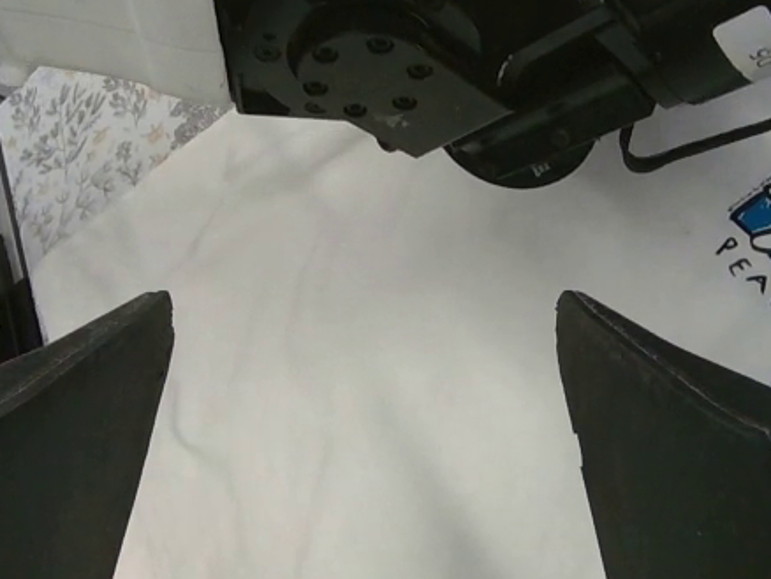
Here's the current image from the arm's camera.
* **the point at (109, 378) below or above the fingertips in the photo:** below
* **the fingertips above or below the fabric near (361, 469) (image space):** above
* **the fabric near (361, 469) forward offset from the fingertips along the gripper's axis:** 2 inches
